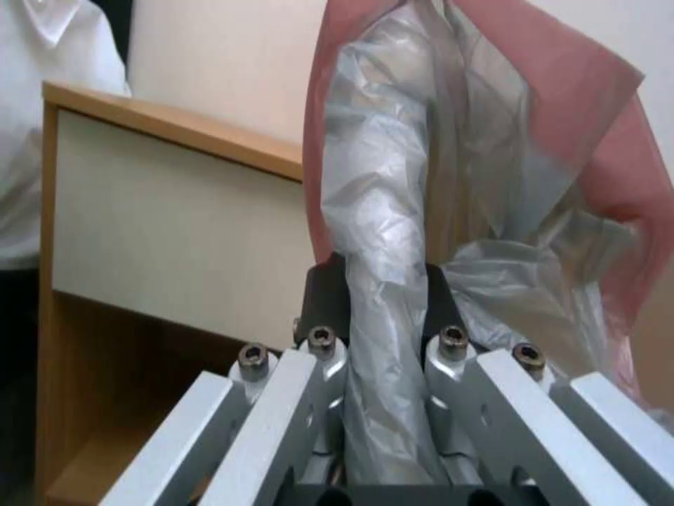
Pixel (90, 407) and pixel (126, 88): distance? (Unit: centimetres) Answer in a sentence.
The segment joining pixel (90, 407) and pixel (126, 88) has a length of 40.3 cm.
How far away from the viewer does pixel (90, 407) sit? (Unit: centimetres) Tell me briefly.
Looking through the camera, pixel (90, 407) is about 47.9 cm away.
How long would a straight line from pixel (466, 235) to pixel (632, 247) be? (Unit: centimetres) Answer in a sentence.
Pixel (632, 247) lies at a distance from pixel (466, 235) of about 7.3 cm.
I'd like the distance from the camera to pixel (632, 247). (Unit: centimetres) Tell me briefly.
Pixel (632, 247) sits 14.2 cm from the camera.
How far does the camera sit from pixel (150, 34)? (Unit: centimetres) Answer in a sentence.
The distance from the camera to pixel (150, 34) comes out to 61.6 cm.
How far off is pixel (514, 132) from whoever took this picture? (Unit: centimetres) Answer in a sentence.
From where the picture was taken, pixel (514, 132) is about 11.5 cm away.
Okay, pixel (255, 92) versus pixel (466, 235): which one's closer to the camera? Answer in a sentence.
Between pixel (255, 92) and pixel (466, 235), the one closer to the camera is pixel (466, 235).
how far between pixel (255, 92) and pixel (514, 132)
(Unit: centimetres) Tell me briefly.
Pixel (255, 92) and pixel (514, 132) are 60.0 cm apart.
